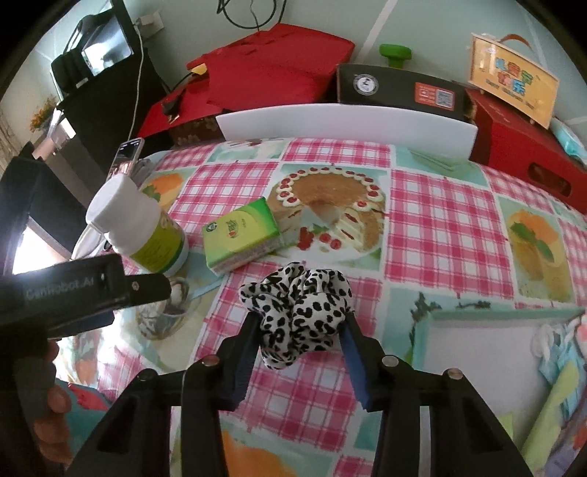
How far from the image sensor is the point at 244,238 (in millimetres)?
171

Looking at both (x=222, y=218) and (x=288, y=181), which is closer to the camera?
(x=222, y=218)

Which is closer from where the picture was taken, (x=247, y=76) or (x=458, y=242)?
(x=458, y=242)

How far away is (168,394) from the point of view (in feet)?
0.199

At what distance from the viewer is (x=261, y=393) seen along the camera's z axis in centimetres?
13.2

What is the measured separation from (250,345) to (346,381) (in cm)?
7.3

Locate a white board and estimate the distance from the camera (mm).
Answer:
[345,125], 272 mm

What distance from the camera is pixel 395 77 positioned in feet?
0.658

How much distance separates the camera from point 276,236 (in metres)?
0.168

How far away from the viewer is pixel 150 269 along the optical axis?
177 millimetres

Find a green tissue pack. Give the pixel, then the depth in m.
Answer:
(244, 235), 0.172 m

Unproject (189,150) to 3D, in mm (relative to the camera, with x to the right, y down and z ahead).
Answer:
(-186, -186, 324)

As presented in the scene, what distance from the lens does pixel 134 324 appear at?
0.589ft

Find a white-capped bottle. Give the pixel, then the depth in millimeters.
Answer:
(139,228), 147 millimeters

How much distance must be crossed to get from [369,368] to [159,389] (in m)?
0.079

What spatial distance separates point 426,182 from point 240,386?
0.233 m

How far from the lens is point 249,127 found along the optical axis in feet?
1.064

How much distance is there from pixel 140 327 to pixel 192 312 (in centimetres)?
7.0

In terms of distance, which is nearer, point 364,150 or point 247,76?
point 364,150

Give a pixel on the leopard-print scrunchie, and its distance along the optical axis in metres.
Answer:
(299, 312), 0.111 metres

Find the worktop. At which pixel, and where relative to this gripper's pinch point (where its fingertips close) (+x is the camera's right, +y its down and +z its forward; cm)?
(433,206), offset (12.7, -8.6, 5.2)

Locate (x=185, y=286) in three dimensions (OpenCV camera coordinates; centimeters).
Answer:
(-10.6, 2.6, 19.2)
